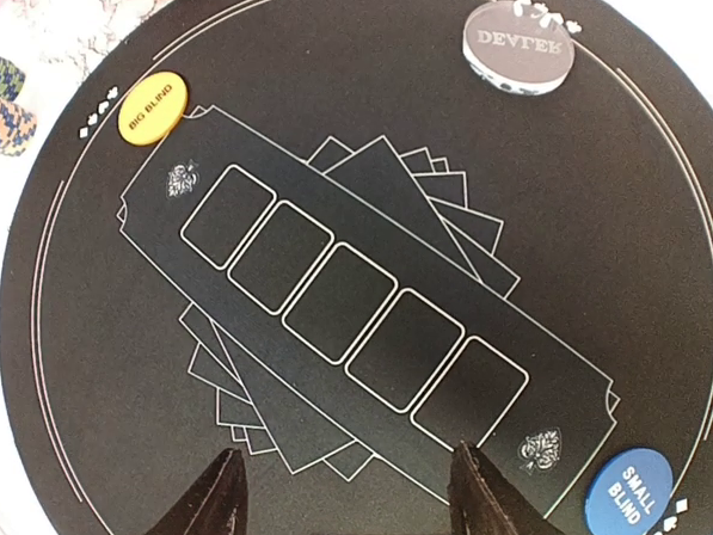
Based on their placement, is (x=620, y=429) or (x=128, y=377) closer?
(x=620, y=429)

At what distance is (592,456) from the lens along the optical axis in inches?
6.00

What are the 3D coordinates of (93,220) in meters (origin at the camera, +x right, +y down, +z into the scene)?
(-0.154, -0.027, 0.207)

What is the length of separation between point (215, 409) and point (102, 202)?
0.449 feet

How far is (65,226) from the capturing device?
211 mm

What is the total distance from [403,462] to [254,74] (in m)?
0.210

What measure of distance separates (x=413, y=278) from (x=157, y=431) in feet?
0.486

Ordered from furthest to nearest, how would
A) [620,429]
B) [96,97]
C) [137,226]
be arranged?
[96,97] > [137,226] > [620,429]

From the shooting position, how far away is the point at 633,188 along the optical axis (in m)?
0.170

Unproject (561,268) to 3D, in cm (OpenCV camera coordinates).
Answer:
(9.2, 0.1, 16.9)

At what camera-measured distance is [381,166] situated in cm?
18.8

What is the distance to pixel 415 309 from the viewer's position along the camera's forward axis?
0.175m

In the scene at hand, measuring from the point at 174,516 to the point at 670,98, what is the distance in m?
0.279

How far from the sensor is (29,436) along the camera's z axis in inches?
7.54

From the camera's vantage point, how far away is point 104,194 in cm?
20.9

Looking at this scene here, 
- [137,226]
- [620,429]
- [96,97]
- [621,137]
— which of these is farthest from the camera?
[96,97]

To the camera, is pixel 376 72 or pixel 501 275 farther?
pixel 376 72

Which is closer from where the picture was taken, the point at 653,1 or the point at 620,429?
the point at 620,429

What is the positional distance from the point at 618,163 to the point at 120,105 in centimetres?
29.0

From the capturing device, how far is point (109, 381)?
18.9 cm

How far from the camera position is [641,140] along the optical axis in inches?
6.79

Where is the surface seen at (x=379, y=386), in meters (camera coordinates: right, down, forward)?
(0.010, 0.051, 0.172)

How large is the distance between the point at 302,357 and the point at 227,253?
0.061 m
